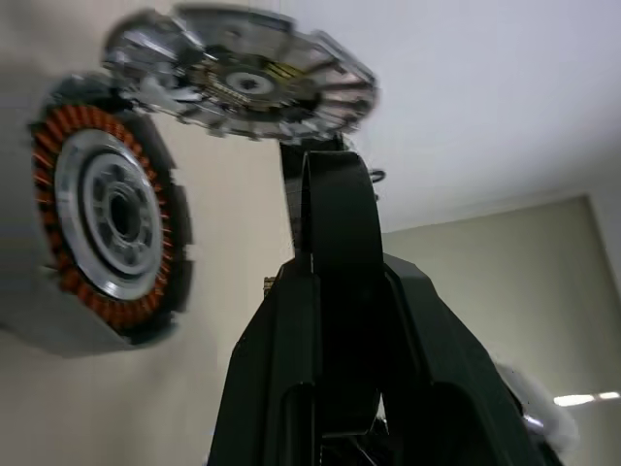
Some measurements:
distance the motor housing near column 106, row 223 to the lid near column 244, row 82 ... 0.066 m
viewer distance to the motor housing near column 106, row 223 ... 0.120 m
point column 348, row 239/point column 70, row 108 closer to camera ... point column 348, row 239
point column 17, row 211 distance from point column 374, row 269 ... 0.083 m
